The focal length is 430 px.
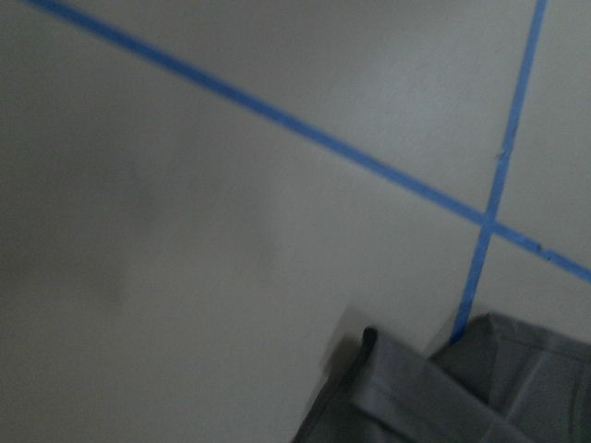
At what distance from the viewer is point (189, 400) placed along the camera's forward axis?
243mm

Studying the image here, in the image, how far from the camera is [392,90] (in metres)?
0.320

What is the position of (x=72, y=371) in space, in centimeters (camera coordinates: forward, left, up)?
(22.8, 11.9, -7.8)

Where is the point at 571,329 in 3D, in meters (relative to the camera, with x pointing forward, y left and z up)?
(0.332, -0.214, -0.082)

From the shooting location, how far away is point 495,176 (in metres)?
0.336

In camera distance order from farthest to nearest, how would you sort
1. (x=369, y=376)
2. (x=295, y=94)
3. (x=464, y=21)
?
(x=464, y=21) → (x=295, y=94) → (x=369, y=376)

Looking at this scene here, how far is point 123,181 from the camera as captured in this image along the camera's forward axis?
0.825 feet

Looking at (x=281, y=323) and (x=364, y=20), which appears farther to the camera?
(x=364, y=20)

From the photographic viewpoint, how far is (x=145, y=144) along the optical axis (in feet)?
0.849

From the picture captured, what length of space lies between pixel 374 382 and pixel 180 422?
0.115 meters

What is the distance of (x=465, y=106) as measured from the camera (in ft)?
1.114

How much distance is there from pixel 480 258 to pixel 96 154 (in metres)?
0.270

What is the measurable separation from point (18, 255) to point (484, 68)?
1.174 feet

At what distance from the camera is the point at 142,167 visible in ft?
0.840

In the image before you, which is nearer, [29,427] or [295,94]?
[29,427]

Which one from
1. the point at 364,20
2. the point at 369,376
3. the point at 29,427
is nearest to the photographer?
the point at 29,427

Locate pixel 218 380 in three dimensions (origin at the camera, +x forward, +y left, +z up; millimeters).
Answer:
(249, 45, -91)

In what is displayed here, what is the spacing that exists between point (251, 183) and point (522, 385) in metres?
0.236

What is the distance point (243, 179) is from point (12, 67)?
14.5 cm

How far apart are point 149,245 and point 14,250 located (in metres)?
0.068

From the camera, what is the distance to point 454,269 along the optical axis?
0.310 meters

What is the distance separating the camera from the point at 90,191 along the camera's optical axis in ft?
0.804

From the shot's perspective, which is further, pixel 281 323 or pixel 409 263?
pixel 409 263
